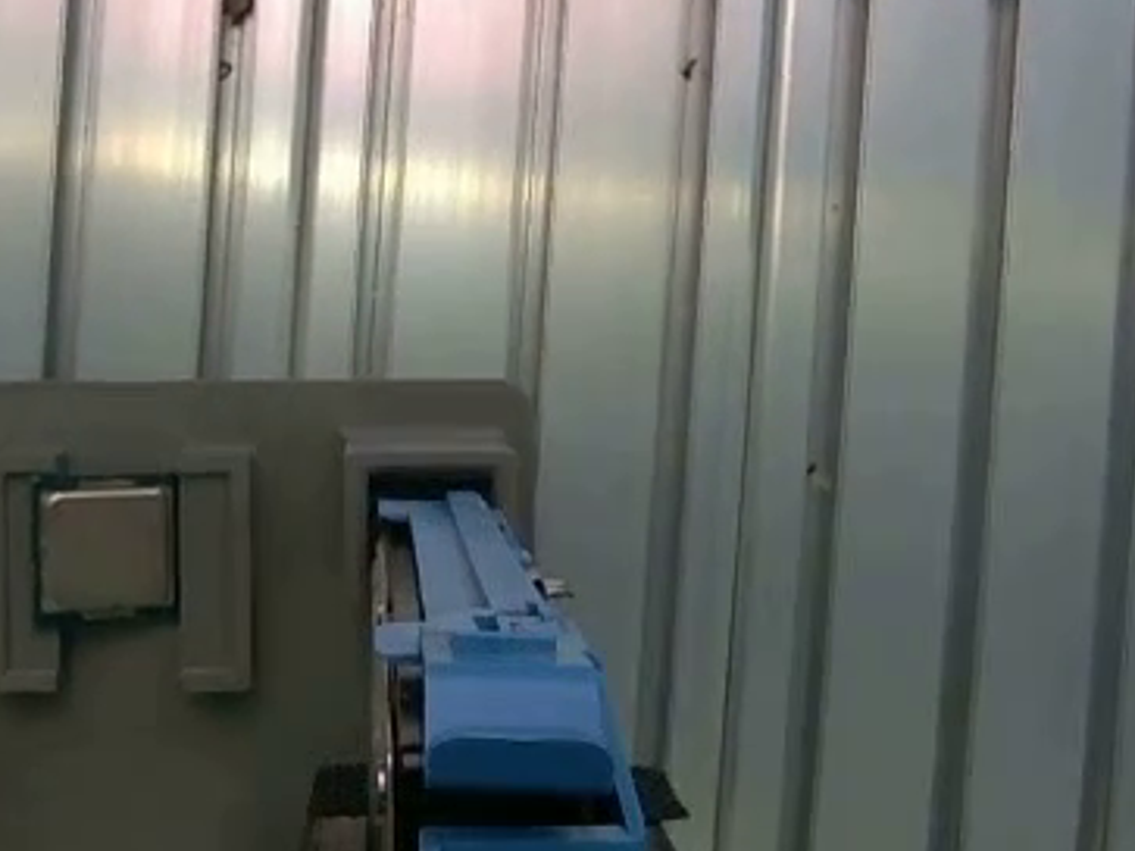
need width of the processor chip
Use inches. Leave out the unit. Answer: 1.3
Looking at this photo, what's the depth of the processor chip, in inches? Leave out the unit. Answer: 11.9
